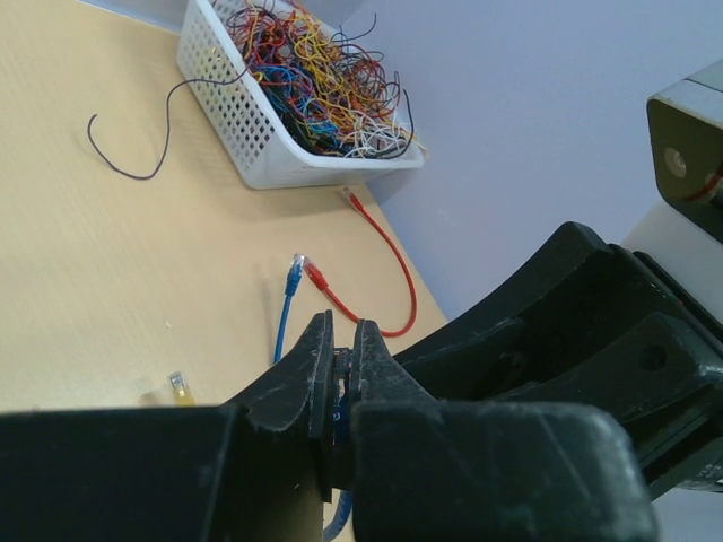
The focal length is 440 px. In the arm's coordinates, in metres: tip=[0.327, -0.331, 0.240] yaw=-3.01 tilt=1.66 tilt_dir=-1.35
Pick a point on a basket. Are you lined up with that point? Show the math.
Basket: at (269, 160)
Spot straight below the gripper: (88, 499)
Offset right in the image ≈ 0.016 m
Offset up in the image ≈ 0.330 m
Image right, in the arm's axes = (cos(yaw), sin(yaw)) = (cos(-3.01), sin(-3.01)) = (-0.991, -0.131)
Image up, in the arm's axes = (-sin(yaw), cos(yaw)) = (0.131, -0.991)
Move = offset right * image right + offset up * image up = 0.016 * (-0.991, -0.131) + 0.330 * (0.131, -0.991) = (0.027, -0.329) m
Target = tip + move = (0.327, -0.331) + (0.027, -0.329) = (0.354, -0.660) m
Distance to move = sqrt(0.027^2 + (-0.329)^2) = 0.330 m
Lined up (within 0.02 m)? 0.330 >= 0.02, so no
